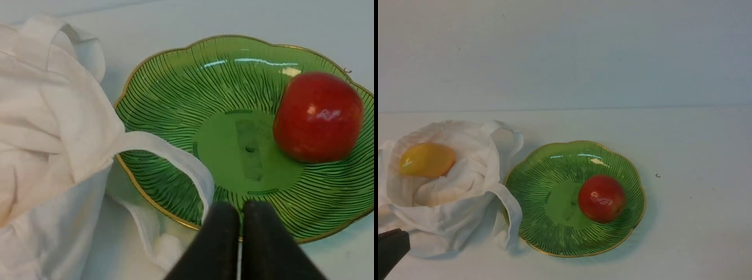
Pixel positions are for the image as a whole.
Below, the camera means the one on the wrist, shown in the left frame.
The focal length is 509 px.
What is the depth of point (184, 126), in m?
0.477
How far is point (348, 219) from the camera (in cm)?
38.5
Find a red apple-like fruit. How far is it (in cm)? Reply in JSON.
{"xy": [318, 117], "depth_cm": 41.4}
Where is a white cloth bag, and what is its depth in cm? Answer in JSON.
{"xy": [9, 128], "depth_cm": 43.6}
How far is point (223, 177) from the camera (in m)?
0.443
